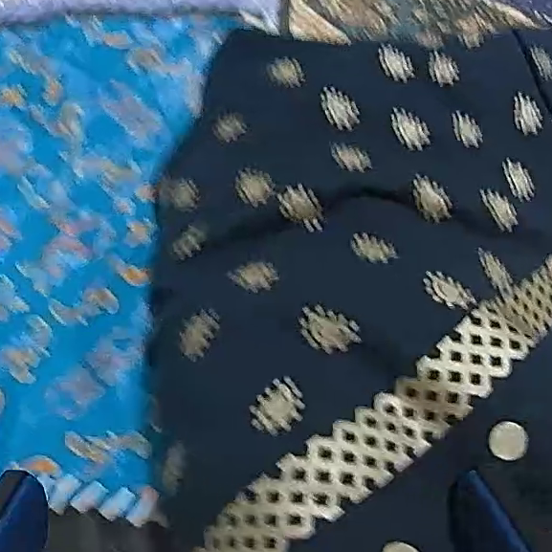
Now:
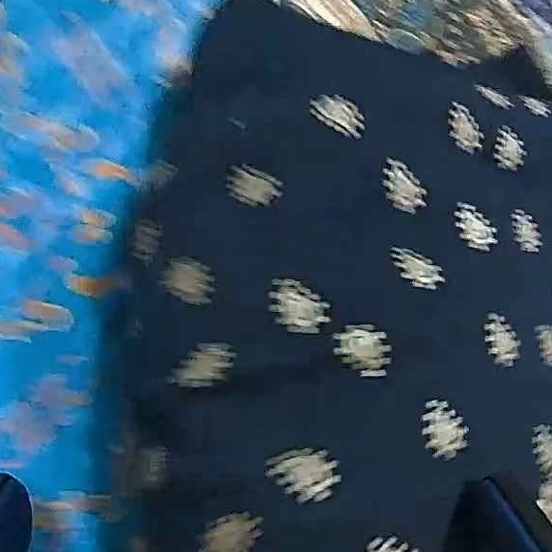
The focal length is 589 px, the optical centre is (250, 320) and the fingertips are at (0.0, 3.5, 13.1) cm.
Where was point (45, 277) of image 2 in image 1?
[101, 275]
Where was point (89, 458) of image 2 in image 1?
[130, 408]
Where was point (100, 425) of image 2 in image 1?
[139, 382]
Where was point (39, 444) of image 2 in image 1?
[91, 399]
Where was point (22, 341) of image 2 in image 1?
[81, 322]
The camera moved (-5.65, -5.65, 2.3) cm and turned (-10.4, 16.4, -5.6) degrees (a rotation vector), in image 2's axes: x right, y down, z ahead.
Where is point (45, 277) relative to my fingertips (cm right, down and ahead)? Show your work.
Same point in image 1: (101, 275)
Lens distortion: small
With the camera's turn undone = (101, 275) rotated by (10.4, -16.4, 5.6) degrees = (-96, 125)
Disparity in y = 125 - 277 = -152 px
Pixels from centre = 125 - 320 = -195 px
Depth = (focal length × move down - pixels from centre × move ahead) / disparity = (589 × (-5.65) - (-195) × 2.3) / (-152) = (-3327.85 - (-448.5)) / (-152) = -2879.35 / (-152) = 18.9 cm
Right of the camera ≈ -6.9 cm
Down from the camera ≈ -1.4 cm
Offset = (right, down, depth) - fingertips = (-6.9, -1.4, 18.9) - (0.0, 3.5, 13.1) = (-6.9, -4.9, 5.8) cm
Between the fingers? no
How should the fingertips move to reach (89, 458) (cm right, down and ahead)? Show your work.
Same point in image 1: (130, 408)
Lens distortion: small
With the camera's turn undone = (130, 408) rotated by (10.4, -16.4, 5.6) degrees = (-64, 281)
Disparity in y = 281 - 458 = -177 px
Pixels from centre = 281 - 320 = -39 px
Depth = (focal length × move down - pixels from centre × move ahead) / disparity = (589 × (-5.65) - (-39) × 2.3) / (-177) = (-3327.85 - (-89.7)) / (-177) = -3238.15 / (-177) = 18.3 cm
Right of the camera ≈ -5.2 cm
Down from the camera ≈ 4.5 cm
Offset = (right, down, depth) - fingertips = (-5.2, 4.5, 18.3) - (0.0, 3.5, 13.1) = (-5.2, 1.0, 5.2) cm
Between the fingers? no
